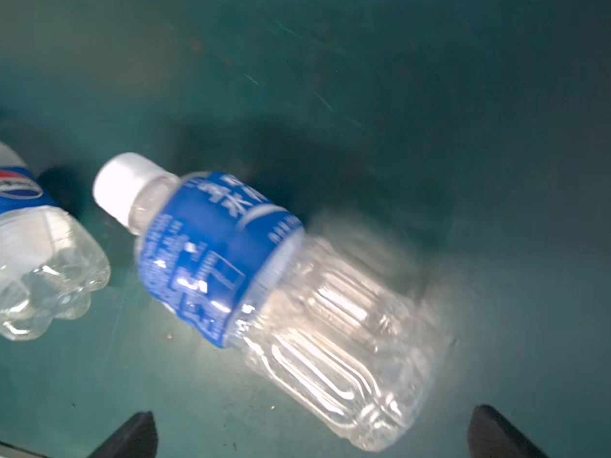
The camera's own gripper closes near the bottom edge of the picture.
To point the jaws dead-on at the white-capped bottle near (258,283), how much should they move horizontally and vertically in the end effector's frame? left by 2.1 centimetres, up by 2.1 centimetres
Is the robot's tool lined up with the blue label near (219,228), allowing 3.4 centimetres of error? no
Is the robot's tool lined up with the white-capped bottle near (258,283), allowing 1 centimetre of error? no
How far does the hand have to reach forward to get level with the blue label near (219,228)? 5.3 centimetres
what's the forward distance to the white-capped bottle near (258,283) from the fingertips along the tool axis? 4.5 centimetres
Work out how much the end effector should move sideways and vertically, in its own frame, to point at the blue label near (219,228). left by 3.6 centimetres, up by 3.8 centimetres
